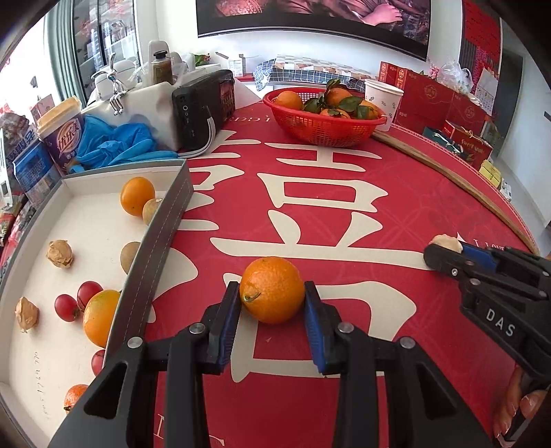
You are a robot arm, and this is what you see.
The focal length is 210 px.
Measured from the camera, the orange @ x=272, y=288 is 0.095 metres away.
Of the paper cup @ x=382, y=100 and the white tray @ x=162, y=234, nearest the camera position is the white tray.
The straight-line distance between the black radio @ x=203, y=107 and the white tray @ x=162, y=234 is 0.149 metres.
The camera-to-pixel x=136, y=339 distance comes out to 0.064 metres.
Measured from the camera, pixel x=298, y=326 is 0.115 metres away.
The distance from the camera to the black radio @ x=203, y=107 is 0.191 metres.
